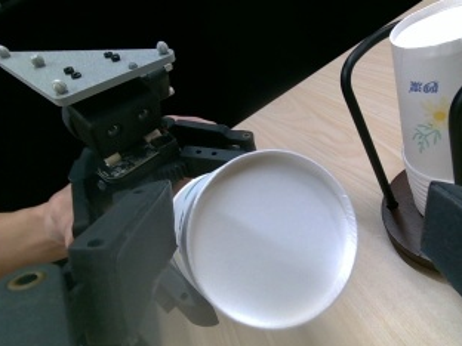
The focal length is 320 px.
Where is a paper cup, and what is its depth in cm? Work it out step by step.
Position in the image: (265, 222)
Endpoints: (263, 151), (267, 327)
Apparent span = sqrt((267 - 263)**2 + (327 - 151)**2) = 176 px
Real span ~ 5.1 cm
Depth = focal length * real span / apparent span = 320 * 5.1 / 176 = 9.3 cm
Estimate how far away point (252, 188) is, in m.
0.10
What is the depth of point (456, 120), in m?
0.13
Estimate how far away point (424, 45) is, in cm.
14.3
